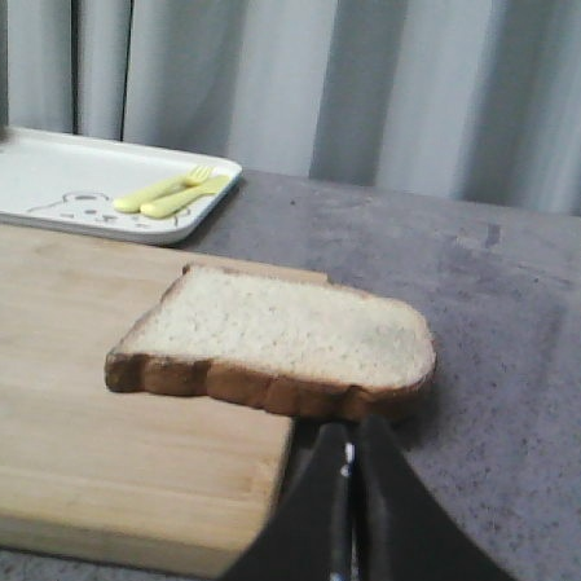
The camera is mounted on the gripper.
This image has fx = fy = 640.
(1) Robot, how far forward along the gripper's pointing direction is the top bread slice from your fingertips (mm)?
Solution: Approximately 164 mm
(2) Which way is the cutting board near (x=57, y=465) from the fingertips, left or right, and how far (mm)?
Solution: Left: 104 mm
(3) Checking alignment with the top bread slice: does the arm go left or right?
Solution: Left
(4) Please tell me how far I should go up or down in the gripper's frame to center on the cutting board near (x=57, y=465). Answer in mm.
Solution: Down: 62 mm
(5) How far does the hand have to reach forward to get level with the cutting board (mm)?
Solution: Approximately 89 mm
